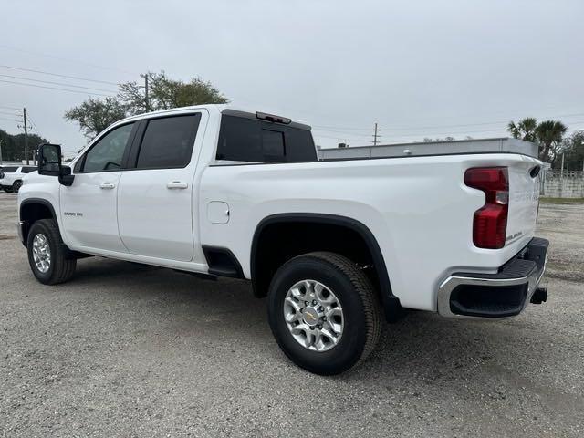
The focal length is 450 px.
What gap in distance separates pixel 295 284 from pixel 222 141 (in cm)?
150

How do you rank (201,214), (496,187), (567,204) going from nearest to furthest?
(496,187) → (201,214) → (567,204)

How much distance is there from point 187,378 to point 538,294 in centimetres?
253

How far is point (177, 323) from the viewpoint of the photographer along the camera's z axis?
13.6 feet

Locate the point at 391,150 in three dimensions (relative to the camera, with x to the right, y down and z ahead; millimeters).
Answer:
(4407, -3066, 19906)

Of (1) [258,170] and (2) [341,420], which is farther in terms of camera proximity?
(1) [258,170]

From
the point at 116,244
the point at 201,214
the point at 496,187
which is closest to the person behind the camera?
the point at 496,187

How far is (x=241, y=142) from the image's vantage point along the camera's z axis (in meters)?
4.10

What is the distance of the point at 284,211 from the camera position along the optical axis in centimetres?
312

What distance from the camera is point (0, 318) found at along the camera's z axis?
4.20 metres

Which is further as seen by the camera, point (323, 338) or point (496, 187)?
point (323, 338)

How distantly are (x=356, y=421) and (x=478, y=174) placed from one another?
1.56m

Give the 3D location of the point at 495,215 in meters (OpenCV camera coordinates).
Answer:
(1.10, -0.02, 2.41)

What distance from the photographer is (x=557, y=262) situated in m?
7.01

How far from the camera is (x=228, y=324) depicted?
415 cm

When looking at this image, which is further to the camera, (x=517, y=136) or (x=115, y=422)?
(x=517, y=136)

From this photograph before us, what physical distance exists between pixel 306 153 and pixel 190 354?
2547mm

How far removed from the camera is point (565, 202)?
83.1 feet

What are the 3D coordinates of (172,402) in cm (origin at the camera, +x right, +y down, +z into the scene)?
(-74, 113, 276)

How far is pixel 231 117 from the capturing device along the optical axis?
4012mm

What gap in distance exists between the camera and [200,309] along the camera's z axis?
180 inches

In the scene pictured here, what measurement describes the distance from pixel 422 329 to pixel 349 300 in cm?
153

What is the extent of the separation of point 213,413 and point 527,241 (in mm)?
2521
